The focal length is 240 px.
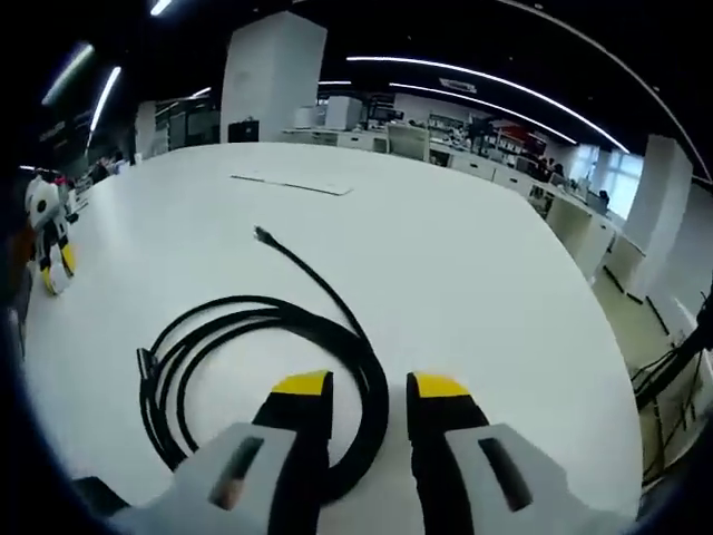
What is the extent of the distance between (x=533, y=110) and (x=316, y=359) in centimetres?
632.9

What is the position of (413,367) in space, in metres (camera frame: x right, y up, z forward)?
(0.030, -0.060, 0.139)

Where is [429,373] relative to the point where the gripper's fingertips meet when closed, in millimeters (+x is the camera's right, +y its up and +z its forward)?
(28, -9, 8)

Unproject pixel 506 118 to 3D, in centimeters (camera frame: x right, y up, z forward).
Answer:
(332.8, 368.7, 400.2)

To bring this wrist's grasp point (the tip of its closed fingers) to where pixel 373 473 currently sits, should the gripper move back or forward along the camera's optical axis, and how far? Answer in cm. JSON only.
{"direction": "back", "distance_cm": 4.4}

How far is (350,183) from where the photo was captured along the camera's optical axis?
1.475ft

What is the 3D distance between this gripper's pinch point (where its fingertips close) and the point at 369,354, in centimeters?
1.5

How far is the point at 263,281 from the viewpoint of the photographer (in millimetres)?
187

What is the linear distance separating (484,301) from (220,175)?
61.3 cm

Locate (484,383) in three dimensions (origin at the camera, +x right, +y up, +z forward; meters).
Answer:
(0.077, -0.074, 0.130)

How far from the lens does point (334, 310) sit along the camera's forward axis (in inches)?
6.75

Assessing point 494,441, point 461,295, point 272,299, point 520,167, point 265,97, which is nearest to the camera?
point 494,441

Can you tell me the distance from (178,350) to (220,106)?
4.039 m

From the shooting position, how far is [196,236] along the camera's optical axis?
232mm

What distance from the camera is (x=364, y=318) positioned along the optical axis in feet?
0.556

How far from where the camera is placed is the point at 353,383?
125 millimetres

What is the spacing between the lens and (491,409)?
0.114 metres

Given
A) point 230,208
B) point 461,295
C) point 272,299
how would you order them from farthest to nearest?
point 230,208 > point 461,295 > point 272,299

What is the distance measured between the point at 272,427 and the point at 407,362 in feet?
0.320

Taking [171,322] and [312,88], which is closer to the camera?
[171,322]

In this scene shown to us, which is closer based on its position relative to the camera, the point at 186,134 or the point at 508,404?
the point at 508,404

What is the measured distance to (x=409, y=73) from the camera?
4068 millimetres

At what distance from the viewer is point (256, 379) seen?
117mm

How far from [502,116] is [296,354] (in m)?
6.313

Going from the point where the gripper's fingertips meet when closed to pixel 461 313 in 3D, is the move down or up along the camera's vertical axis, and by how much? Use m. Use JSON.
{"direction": "up", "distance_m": 0.021}

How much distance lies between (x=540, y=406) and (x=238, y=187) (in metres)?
0.530

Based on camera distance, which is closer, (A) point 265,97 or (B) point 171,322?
(B) point 171,322
